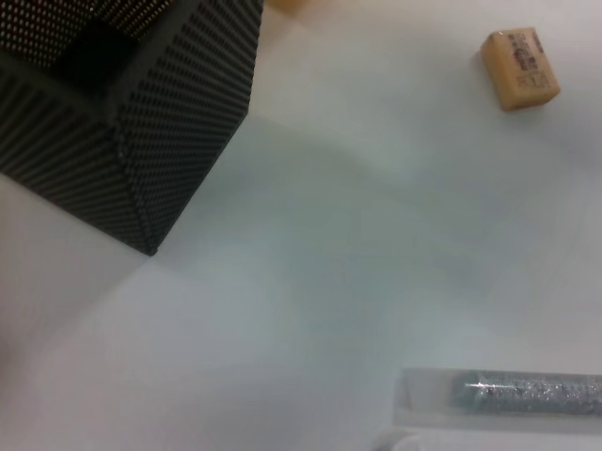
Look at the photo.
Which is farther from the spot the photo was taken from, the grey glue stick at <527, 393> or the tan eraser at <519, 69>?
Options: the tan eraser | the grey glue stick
the tan eraser
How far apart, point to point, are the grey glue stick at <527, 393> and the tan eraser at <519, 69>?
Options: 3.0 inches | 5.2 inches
5.2 inches
